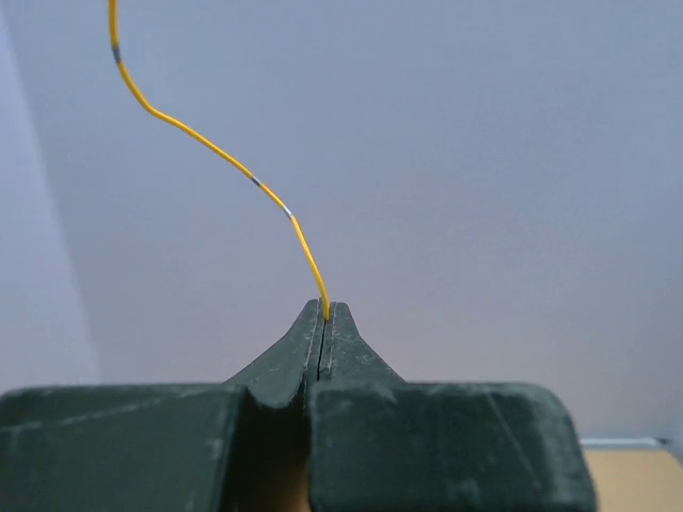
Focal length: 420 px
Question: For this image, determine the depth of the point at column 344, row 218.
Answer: 64.0 cm

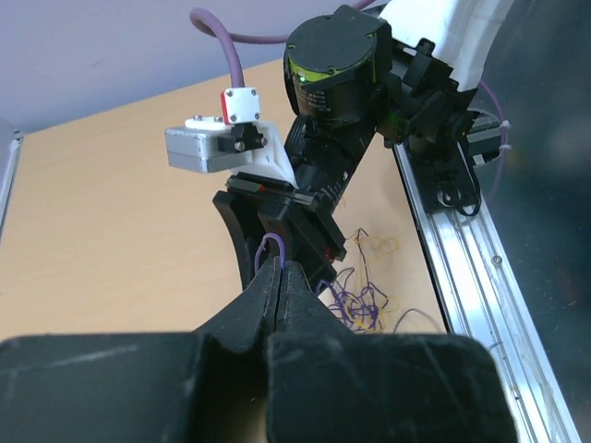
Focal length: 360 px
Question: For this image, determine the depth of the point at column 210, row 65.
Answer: 68.0 cm

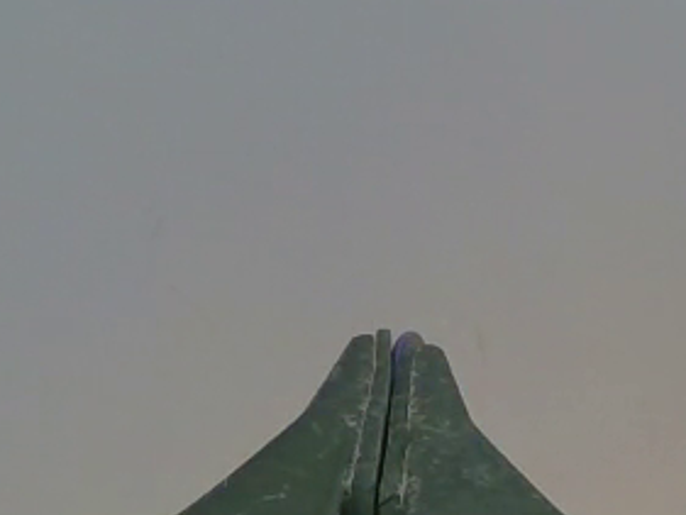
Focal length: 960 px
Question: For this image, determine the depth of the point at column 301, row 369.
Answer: 56.9 cm

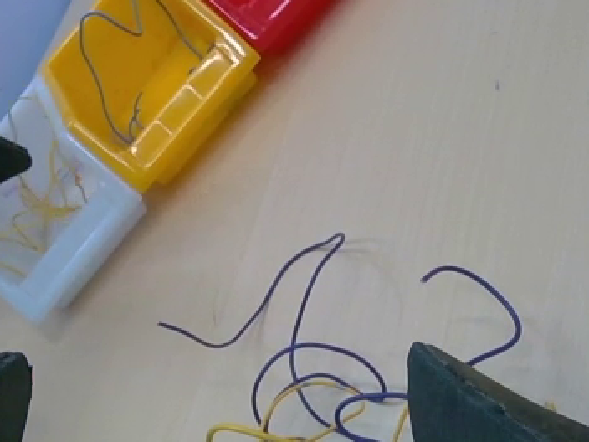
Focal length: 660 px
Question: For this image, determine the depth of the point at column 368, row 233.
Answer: 33.2 cm

